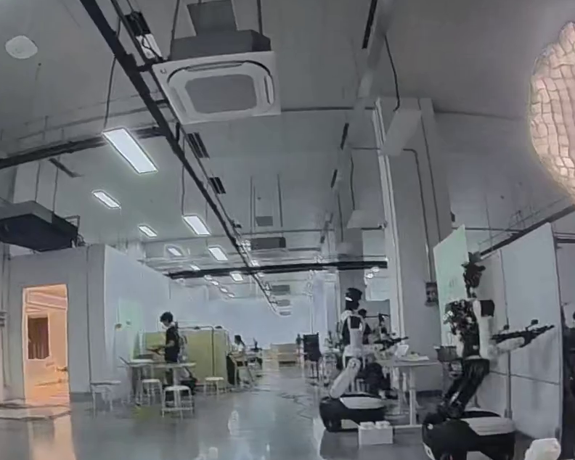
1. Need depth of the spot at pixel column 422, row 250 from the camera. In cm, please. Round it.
Approx. 636 cm
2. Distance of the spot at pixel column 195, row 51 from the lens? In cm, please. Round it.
Approx. 332 cm
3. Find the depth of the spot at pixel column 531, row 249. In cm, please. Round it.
Approx. 307 cm
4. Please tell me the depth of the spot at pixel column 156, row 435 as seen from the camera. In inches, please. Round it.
Approx. 165 in
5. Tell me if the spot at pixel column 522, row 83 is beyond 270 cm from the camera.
Yes
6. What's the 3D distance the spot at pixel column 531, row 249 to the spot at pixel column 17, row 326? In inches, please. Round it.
Approx. 318 in
